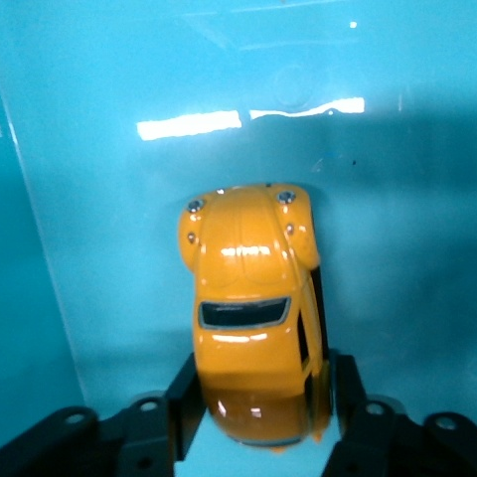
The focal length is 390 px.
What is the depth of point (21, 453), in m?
0.10
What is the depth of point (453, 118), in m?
0.14
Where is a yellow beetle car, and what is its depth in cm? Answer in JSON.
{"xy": [247, 247], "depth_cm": 12.6}
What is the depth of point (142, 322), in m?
0.17
